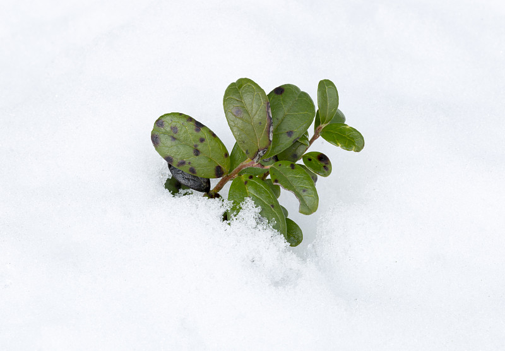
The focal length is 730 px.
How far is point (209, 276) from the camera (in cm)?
17.9
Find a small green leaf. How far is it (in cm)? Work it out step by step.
Pixel: (249, 117)
Endpoints: (239, 79), (259, 159)
Size in the image = sqrt((259 - 239)^2 + (159 - 79)^2) = 82 px
True size ≈ 2.0 cm
Depth = focal length * true size / size in the image = 730 * 2.0 / 82 = 17.8 cm
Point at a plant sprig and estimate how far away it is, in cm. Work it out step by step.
Pixel: (259, 148)
Endpoints: (164, 158), (363, 139)
Size in the image = sqrt((363 - 164)^2 + (158 - 139)^2) = 200 px
True size ≈ 5.1 cm
Depth = focal length * true size / size in the image = 730 * 5.1 / 200 = 18.6 cm
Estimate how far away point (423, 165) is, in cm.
21.4
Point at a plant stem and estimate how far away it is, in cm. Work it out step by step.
Pixel: (255, 165)
Endpoints: (208, 192), (324, 124)
Size in the image = sqrt((324 - 208)^2 + (192 - 124)^2) = 134 px
True size ≈ 3.6 cm
Depth = focal length * true size / size in the image = 730 * 3.6 / 134 = 19.6 cm
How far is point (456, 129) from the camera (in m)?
0.23
